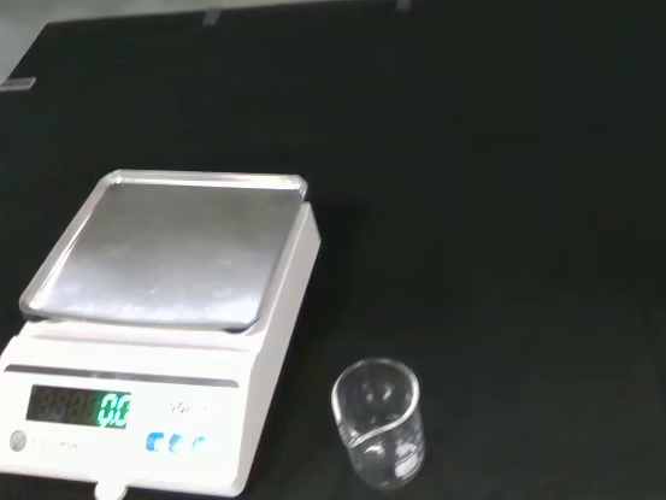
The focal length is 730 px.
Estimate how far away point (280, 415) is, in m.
0.53
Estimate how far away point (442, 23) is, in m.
0.91
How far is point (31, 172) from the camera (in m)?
0.77
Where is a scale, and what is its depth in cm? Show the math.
Pixel: (157, 330)
Endpoints: (26, 287), (282, 366)
Apparent span = √((282 - 26)² + (366 - 287)²) = 268 px
Physical span ≈ 19.4 cm
Depth = focal length · physical span / apparent span = 730 · 19.4 / 268 = 52.8 cm
